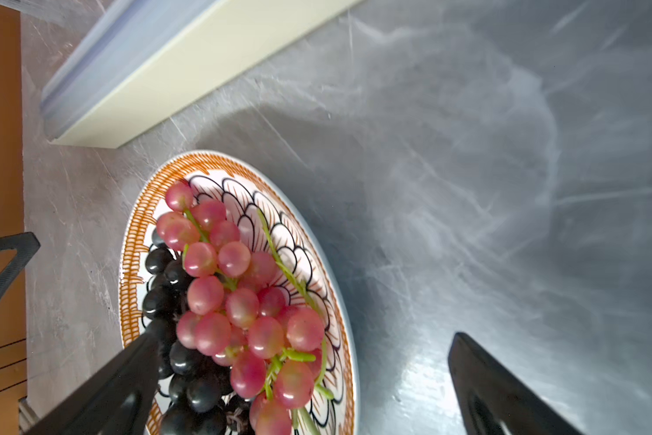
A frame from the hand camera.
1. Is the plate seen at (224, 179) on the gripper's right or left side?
left
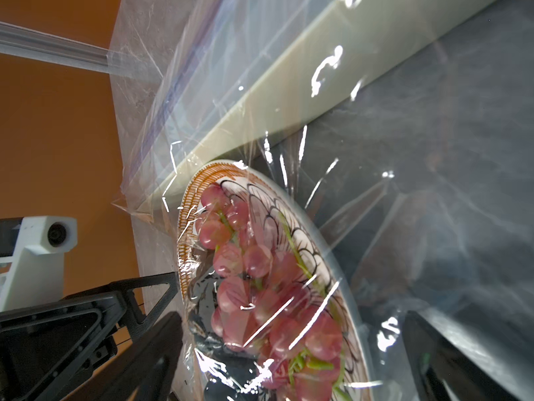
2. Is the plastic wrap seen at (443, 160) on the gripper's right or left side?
right
